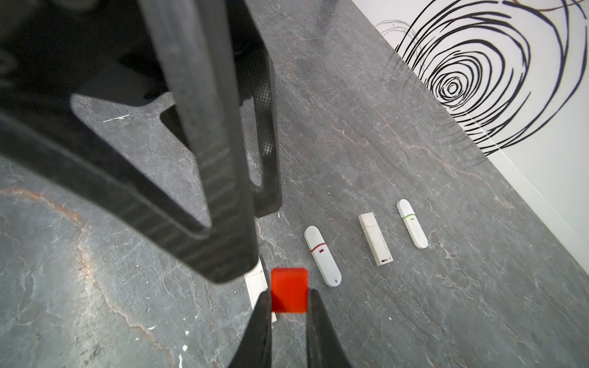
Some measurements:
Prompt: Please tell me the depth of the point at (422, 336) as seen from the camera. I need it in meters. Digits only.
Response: 0.210

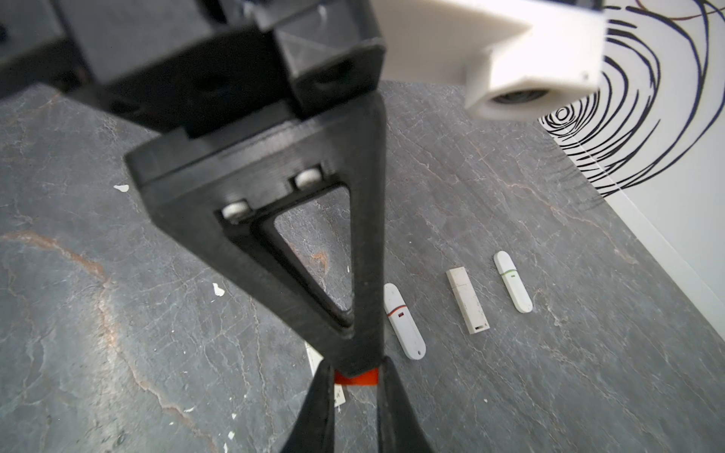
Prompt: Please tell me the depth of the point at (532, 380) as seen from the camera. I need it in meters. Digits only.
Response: 0.226

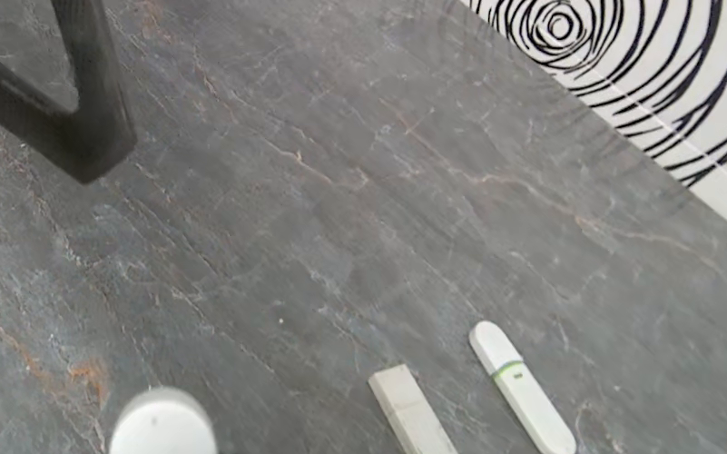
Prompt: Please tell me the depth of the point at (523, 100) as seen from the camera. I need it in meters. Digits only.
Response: 0.506

